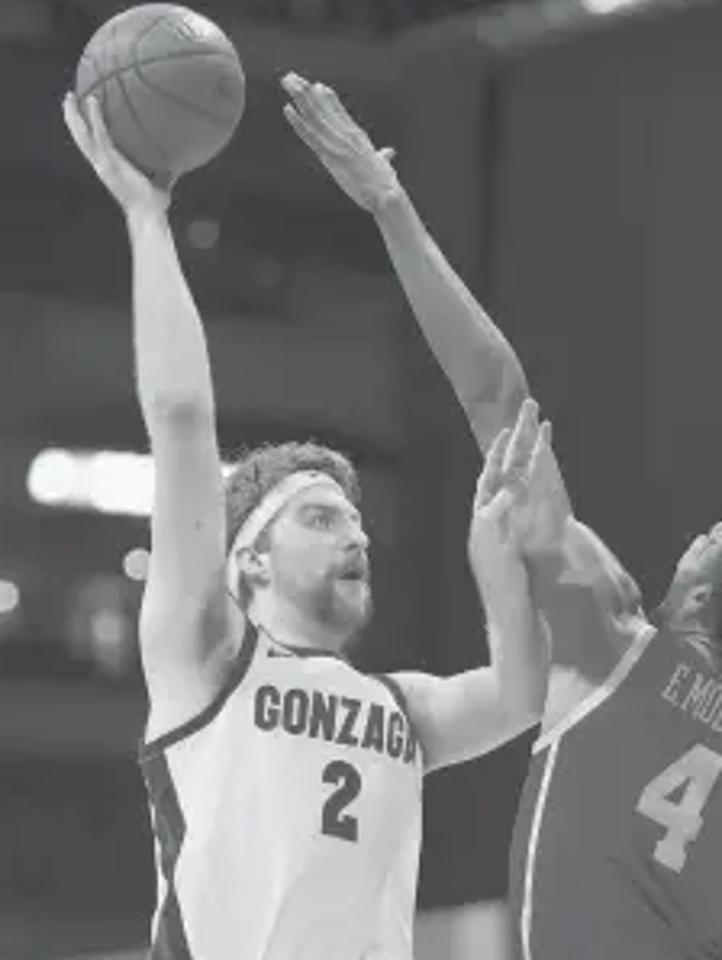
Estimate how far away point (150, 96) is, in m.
8.404
